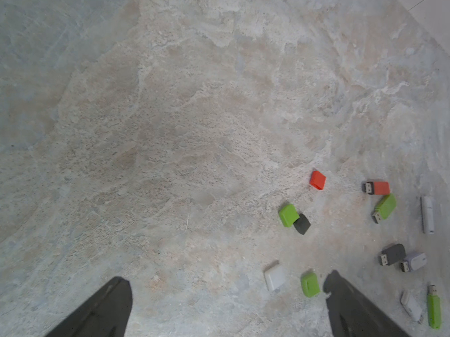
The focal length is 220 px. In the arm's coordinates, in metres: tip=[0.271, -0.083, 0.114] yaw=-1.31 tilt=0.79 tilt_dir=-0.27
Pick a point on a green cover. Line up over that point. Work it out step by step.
Green cover: pixel (309, 284)
Going straight down, the gripper lands at: (173, 246)
Error right in the image ≈ 0.141 m
Error up in the image ≈ -0.045 m
Image right, in the arm's axes = (cos(yaw), sin(yaw)) = (cos(-1.31), sin(-1.31)) = (0.258, -0.966)
Image up, in the arm's axes = (-sin(yaw), cos(yaw)) = (0.966, 0.258)
Move = error right * image right + error up * image up = 0.141 * (0.258, -0.966) + (-0.045) * (0.966, 0.258) = (-0.007, -0.148) m
New position = tip + move = (0.271, -0.083) + (-0.007, -0.148) = (0.264, -0.231) m
Length of the move = sqrt((-0.007)^2 + (-0.148)^2) = 0.148 m
Already lined up (within 0.02 m)? 0.148 >= 0.02, so no
